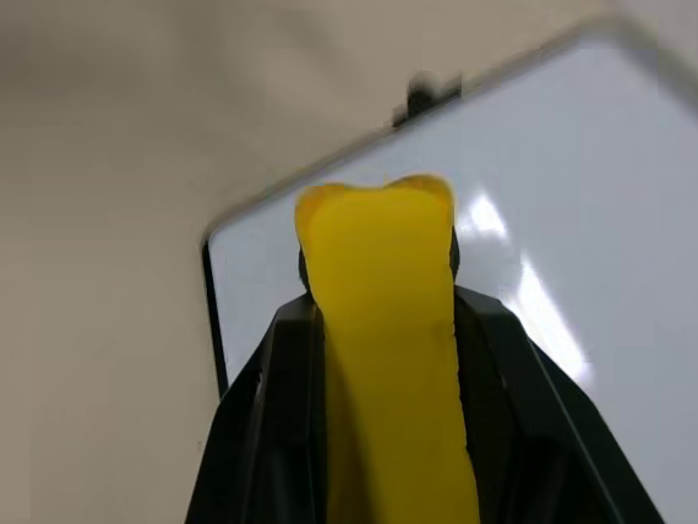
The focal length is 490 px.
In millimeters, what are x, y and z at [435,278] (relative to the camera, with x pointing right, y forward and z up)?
(16, 90, -3)

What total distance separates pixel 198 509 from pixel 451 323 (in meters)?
0.050

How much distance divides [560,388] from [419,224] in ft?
0.128

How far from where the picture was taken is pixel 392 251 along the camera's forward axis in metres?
0.092

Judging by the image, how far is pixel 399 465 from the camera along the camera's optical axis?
8.1 centimetres

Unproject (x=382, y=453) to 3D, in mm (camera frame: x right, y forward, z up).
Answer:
(6, 81, -32)

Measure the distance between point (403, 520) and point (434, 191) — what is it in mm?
60

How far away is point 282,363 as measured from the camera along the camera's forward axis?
0.245ft

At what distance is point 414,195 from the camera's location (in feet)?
0.312

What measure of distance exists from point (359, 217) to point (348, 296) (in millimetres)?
16

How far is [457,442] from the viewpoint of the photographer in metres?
0.081

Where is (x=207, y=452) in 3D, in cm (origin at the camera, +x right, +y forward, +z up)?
(-1.9, 6.4, -2.5)

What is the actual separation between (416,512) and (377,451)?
12 millimetres

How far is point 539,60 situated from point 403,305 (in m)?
0.155

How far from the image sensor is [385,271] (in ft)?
0.297

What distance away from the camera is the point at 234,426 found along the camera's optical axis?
0.218ft

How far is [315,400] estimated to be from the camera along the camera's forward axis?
0.069m

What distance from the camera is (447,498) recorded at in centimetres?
8.0
